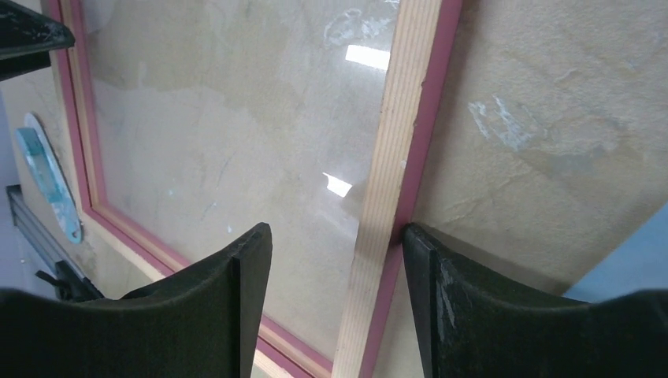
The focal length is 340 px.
1. Which is more close to camera, the point at (514, 142) or the point at (147, 94)?
The point at (514, 142)
2. Which is more close to camera, the point at (379, 264) or the point at (102, 85)?
The point at (379, 264)
3. Which is more close to camera, the point at (633, 273) or the point at (469, 221)?
The point at (633, 273)
